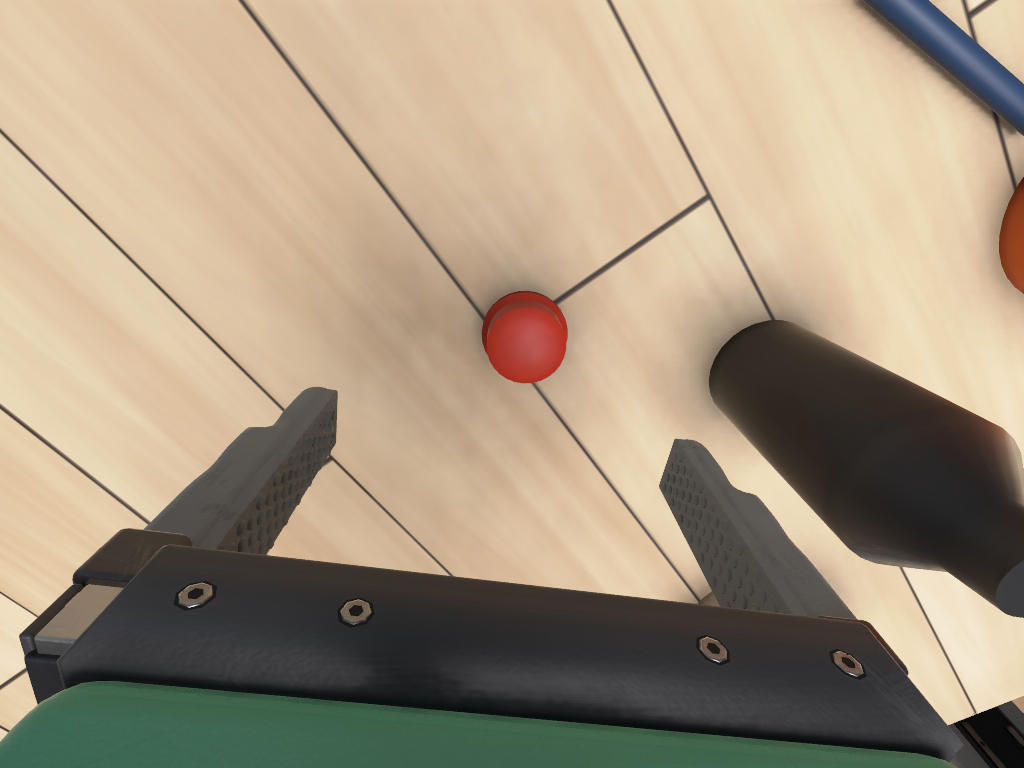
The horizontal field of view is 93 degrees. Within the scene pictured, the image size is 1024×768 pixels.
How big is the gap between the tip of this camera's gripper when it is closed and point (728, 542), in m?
0.07

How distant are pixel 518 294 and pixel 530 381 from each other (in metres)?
0.04

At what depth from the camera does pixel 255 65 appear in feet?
0.67

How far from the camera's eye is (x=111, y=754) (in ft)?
0.15

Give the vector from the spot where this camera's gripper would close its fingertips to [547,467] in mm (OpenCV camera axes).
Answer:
(23, 30, 121)

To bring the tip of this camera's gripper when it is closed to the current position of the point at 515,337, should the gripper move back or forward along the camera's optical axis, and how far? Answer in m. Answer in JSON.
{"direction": "forward", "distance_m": 0.063}

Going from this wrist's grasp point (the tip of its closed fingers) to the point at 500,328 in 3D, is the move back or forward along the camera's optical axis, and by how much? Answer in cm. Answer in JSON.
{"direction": "forward", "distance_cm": 6.2}

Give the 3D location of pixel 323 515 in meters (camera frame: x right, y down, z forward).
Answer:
(-0.114, 0.079, 0.295)

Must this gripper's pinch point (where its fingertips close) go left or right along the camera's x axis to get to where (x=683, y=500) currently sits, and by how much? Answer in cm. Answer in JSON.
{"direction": "right", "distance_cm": 5.5}

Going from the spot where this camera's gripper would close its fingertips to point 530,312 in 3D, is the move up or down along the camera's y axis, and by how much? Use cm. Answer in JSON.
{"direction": "up", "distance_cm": 5.2}

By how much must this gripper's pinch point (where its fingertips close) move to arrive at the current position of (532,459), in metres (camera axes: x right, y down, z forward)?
(0.014, 0.025, 0.119)

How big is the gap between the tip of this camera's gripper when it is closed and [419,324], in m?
0.11

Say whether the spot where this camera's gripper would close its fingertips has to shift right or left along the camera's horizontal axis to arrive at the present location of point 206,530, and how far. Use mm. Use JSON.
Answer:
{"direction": "left", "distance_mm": 55}

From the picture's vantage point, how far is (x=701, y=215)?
0.23 meters

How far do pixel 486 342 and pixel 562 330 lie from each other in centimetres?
4.1

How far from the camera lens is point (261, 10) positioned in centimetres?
19.7

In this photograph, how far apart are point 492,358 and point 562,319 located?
0.04 m

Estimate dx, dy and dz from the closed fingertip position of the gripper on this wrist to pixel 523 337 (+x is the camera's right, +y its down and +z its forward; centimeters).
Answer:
(0.7, -4.0, 6.3)

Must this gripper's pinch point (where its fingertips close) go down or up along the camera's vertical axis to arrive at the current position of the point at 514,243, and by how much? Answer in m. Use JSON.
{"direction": "up", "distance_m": 0.086}

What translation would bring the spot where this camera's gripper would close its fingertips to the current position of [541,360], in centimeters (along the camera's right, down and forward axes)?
(1.6, -3.0, 6.7)
